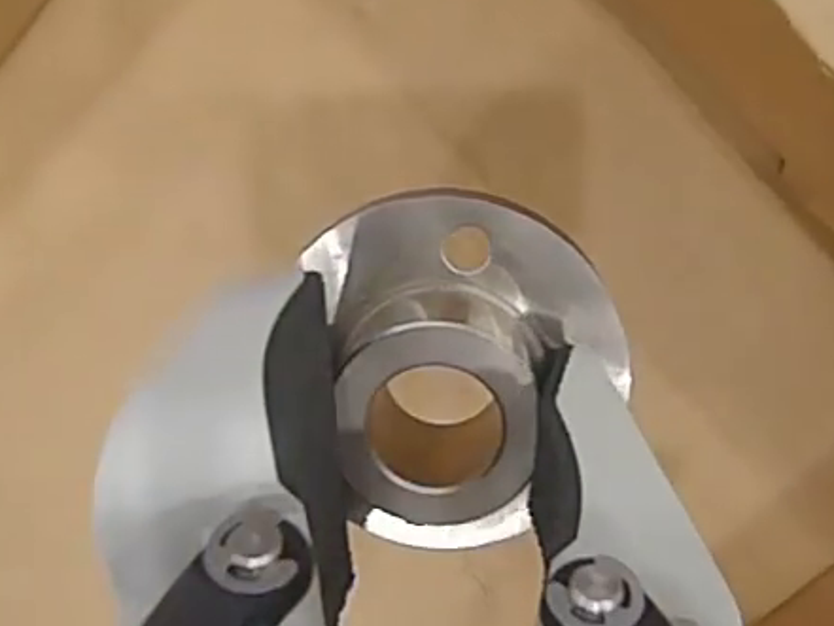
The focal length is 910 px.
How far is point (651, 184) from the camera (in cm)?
17.8
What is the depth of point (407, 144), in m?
0.18
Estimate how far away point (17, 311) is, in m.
0.20
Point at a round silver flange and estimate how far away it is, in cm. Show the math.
Pixel: (462, 284)
Opposite edges: (441, 192), (510, 535)
Apparent span = √((510 − 441)² + (535 − 192)²) = 350 px
Physical span ≈ 5.3 cm
Distance = focal length × physical span ÷ apparent span = 910 × 5.3 ÷ 350 = 13.8 cm
